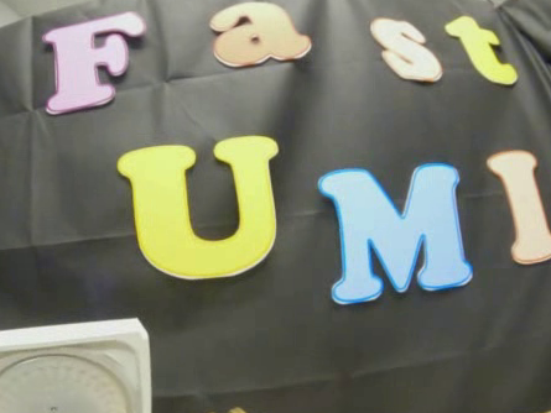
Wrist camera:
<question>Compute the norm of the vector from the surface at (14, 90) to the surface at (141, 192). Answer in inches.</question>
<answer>20.3 inches</answer>
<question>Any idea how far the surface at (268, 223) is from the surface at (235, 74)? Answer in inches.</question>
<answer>16.7 inches</answer>
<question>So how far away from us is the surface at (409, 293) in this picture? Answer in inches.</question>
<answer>33.5 inches</answer>
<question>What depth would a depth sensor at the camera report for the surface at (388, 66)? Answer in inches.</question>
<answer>37.5 inches</answer>
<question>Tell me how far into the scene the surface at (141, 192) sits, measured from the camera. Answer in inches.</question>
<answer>32.9 inches</answer>
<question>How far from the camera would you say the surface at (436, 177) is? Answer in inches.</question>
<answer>35.3 inches</answer>
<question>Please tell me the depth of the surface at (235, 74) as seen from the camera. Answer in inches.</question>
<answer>37.0 inches</answer>
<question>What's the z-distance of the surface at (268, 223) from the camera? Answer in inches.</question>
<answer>33.3 inches</answer>
